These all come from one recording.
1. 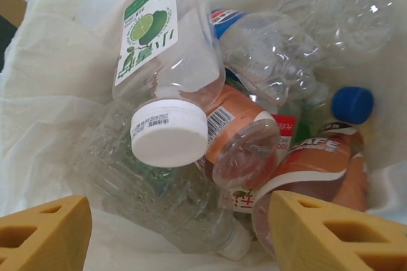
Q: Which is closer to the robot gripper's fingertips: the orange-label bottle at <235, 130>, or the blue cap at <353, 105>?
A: the orange-label bottle
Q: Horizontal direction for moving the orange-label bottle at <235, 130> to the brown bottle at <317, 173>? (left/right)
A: right
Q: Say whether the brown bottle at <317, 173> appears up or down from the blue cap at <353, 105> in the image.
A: down
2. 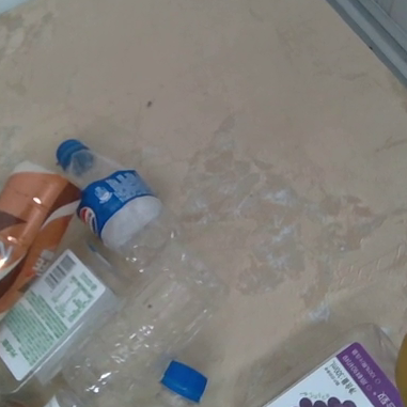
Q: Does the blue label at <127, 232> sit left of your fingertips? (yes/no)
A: yes
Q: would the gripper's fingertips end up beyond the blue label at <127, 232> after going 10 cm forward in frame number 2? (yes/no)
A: no
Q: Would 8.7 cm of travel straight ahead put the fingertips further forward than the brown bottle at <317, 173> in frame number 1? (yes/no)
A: yes
